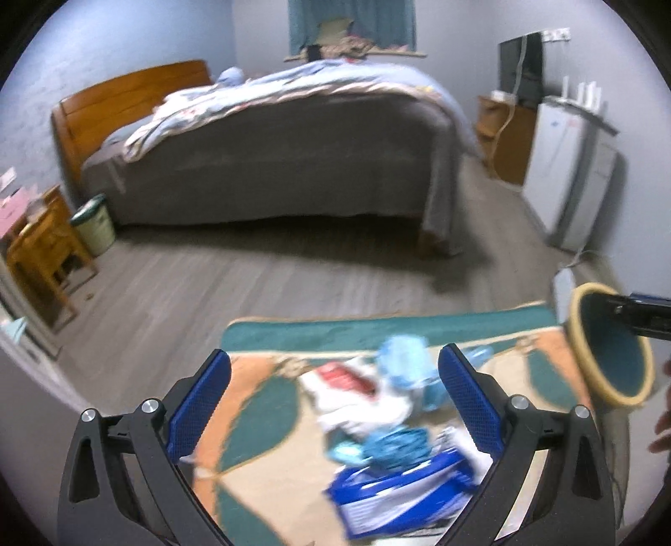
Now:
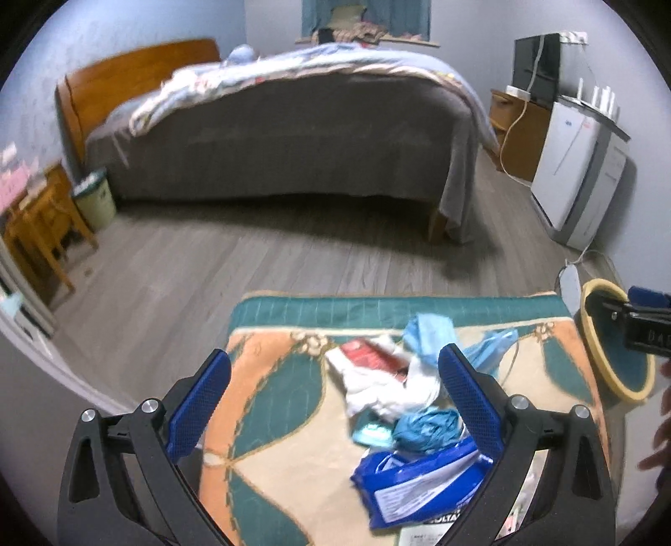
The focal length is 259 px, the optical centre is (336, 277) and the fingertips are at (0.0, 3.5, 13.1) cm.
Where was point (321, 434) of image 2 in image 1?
[298, 450]
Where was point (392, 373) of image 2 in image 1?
[362, 394]
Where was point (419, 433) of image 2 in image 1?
[383, 451]
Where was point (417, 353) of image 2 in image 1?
[389, 374]
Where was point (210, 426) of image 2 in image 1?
[201, 440]
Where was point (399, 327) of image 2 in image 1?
[374, 348]
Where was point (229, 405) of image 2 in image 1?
[216, 424]
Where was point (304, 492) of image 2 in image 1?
[284, 503]
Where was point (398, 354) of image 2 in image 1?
[369, 376]
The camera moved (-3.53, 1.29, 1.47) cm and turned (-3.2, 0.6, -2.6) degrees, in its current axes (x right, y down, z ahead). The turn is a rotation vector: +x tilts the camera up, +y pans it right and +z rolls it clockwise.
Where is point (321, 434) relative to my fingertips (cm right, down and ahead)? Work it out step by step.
Same point in image 1: (298, 450)
Lens distortion: too large to triangulate
Depth by eye ≈ 22.5 cm
Right of the camera ≈ -1.5 cm
Down from the camera ≈ 15.6 cm
Offset = (right, down, depth) − fingertips = (-1.5, 15.6, 22.5) − (0.0, 3.5, 13.1) = (-1.5, 12.1, 9.4) cm
Between the fingers? no
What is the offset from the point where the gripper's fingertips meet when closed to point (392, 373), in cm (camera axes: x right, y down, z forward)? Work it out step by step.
Same point in image 1: (362, 394)
Lens distortion: small
With the camera's turn undone = (362, 394) rotated by (3.2, -0.6, 2.6) degrees = (354, 378)
Shift in x = 354 − 392 = -38 px
Pixels from centre = 354 − 336 = 18 px
Depth = (focal length × move right − pixels from centre × move ahead) ÷ shift = (259 × (-3.53) − 18 × 1.47) ÷ (-38) = (-914.27 − 26.46) ÷ (-38) = -940.73 ÷ (-38) = 24.8 cm
Right of the camera ≈ 5.8 cm
Down from the camera ≈ 9.8 cm
Offset = (right, down, depth) − fingertips = (5.8, 9.8, 24.8) − (0.0, 3.5, 13.1) = (5.8, 6.3, 11.7) cm
Between the fingers? no
